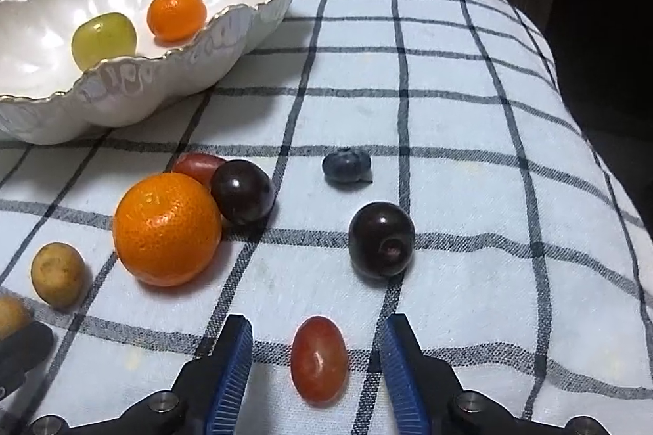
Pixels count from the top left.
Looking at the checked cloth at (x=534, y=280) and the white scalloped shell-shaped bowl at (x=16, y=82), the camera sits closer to the checked cloth.
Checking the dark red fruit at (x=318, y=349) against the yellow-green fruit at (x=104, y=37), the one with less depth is the dark red fruit.
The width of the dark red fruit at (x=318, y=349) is 2 cm.
